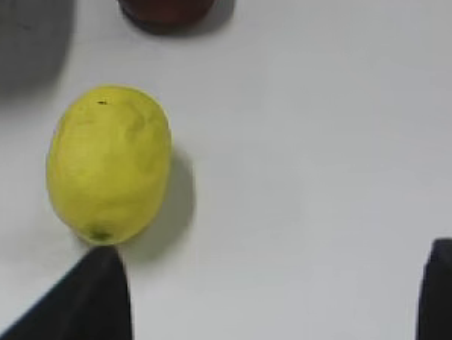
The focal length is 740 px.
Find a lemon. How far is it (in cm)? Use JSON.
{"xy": [109, 160], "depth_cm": 30.6}
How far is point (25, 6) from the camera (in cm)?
43.5
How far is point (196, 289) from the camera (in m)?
0.332
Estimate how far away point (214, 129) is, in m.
0.383
